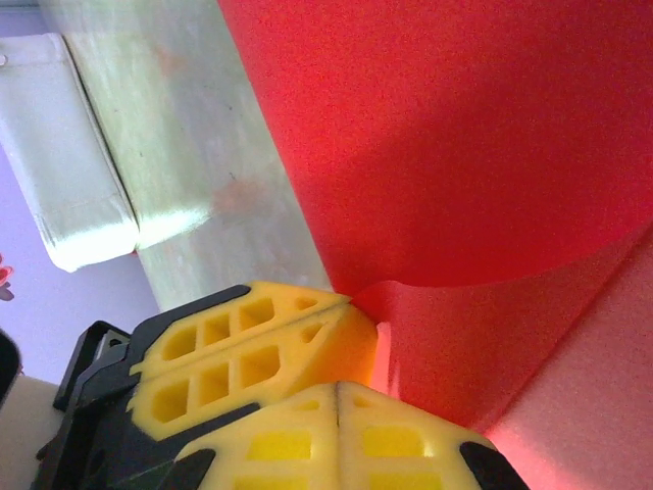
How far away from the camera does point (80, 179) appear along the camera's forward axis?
43.0cm

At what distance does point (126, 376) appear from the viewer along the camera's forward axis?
0.359ft

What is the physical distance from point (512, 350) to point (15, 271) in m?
0.70

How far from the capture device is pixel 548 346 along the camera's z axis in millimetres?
70

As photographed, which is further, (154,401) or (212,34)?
(212,34)

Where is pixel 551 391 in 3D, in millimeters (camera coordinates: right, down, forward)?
(41, 27, 73)

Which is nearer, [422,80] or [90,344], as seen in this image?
[422,80]

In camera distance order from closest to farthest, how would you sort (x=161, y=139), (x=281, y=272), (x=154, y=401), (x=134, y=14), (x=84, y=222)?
(x=154, y=401) < (x=281, y=272) < (x=134, y=14) < (x=161, y=139) < (x=84, y=222)

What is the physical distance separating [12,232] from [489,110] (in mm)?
710

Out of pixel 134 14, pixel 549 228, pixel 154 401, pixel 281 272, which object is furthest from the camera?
pixel 134 14

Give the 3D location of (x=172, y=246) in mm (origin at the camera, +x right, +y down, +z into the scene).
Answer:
(-130, 1, 329)

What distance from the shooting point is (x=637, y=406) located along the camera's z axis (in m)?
0.06

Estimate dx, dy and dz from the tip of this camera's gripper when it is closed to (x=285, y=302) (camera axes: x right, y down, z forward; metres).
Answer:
(-0.014, -0.020, 0.020)

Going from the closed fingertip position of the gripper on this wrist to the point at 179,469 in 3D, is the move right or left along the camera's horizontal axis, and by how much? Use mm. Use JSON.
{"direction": "left", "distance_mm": 24}

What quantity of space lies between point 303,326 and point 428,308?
3.2 cm

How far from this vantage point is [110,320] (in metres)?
0.63

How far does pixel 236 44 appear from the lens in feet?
0.41

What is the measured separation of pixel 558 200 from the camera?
60 mm

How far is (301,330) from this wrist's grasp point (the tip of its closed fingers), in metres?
0.02

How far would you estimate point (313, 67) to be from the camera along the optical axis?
0.313 ft

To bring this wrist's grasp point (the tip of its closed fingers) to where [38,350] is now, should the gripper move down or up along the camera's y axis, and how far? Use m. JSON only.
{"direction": "down", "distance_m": 0.118}

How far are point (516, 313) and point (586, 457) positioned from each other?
0.096 ft

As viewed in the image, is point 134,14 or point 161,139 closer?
point 134,14

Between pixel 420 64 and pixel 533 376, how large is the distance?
0.06 m

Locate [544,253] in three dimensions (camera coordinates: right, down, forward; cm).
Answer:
(3.5, 0.1, 6.4)

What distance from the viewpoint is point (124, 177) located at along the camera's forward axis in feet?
1.39

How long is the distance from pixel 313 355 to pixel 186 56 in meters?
0.14
